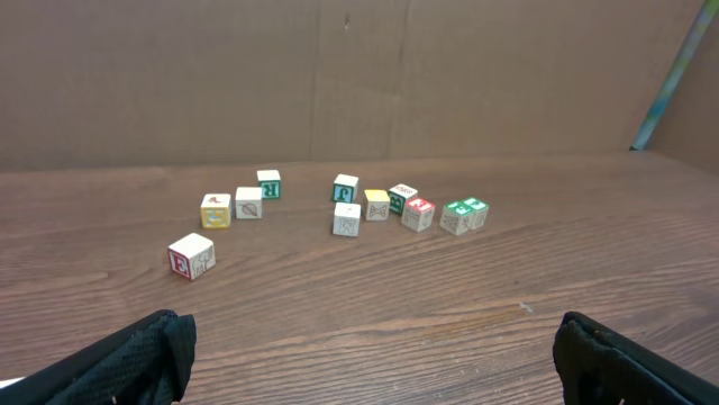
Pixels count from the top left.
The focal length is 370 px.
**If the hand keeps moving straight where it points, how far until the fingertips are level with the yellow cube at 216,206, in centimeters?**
Roughly 30.1 cm

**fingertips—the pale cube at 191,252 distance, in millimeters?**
Roughly 291 mm

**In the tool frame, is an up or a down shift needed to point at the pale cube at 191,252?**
Down

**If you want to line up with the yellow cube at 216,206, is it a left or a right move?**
Left

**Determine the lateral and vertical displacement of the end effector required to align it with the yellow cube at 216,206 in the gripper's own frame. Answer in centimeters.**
Left 16.5 cm, then down 11.4 cm

